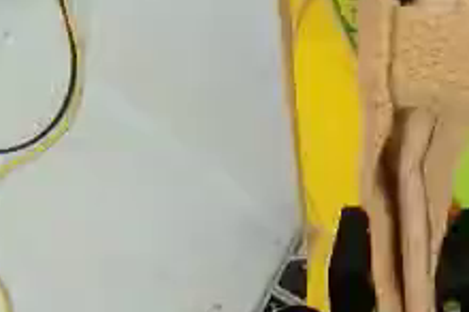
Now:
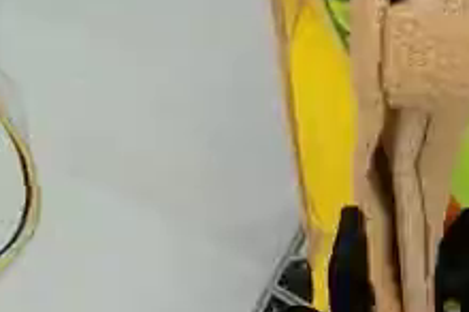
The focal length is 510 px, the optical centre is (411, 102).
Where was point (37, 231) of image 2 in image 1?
[66, 135]
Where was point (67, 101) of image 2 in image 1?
[134, 12]
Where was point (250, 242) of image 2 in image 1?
[279, 198]
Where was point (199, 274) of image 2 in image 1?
[219, 217]
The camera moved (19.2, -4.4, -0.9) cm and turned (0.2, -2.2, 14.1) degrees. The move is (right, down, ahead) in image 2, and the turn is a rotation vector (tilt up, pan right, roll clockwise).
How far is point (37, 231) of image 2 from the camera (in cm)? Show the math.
Same point in image 1: (66, 135)
Lens distortion: small
Without the rotation = (66, 135) rotated by (-0.2, 2.2, -14.1) degrees = (112, 215)
Parallax in x = 112 - 37 = 75 px
Pixels from centre = 112 - 411 = -299 px
Depth = (focal length × move right - pixels from centre × move ahead) / parallax = (510 × 19.2 - (-299) × (-0.9)) / 75 = (9792 - 269.1) / 75 = 9522.9 / 75 = 127.0 cm
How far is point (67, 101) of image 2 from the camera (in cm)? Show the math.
Same point in image 1: (134, 12)
Lens distortion: small
Without the rotation = (134, 12) rotated by (-0.2, 2.2, -14.1) degrees = (146, 82)
Parallax in x = 146 - 67 = 79 px
Pixels from centre = 146 - 411 = -265 px
Depth = (focal length × move right - pixels from centre × move ahead) / parallax = (510 × 19.2 - (-265) × (-0.9)) / 79 = (9792 - 238.5) / 79 = 9553.5 / 79 = 120.9 cm
